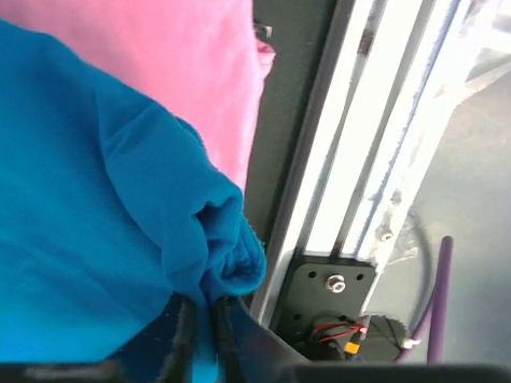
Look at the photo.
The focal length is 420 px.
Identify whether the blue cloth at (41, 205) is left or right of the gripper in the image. Hmm, left.
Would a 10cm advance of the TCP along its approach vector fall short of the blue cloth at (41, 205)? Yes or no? No.
